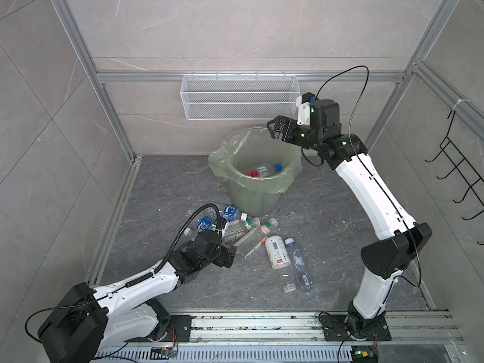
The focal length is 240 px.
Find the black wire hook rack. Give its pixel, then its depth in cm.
(448, 148), 77.0 cm
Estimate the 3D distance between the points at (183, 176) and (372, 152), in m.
0.945
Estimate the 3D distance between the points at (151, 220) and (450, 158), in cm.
108.3
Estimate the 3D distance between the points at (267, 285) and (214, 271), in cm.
19.1
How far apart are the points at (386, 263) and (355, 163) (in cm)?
21.0
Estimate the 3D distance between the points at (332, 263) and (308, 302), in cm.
17.1
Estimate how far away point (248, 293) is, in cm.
82.1
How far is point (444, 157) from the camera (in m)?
0.792
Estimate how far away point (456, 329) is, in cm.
76.0
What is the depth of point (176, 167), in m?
1.182
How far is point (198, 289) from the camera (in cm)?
83.0
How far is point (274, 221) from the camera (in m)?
0.951
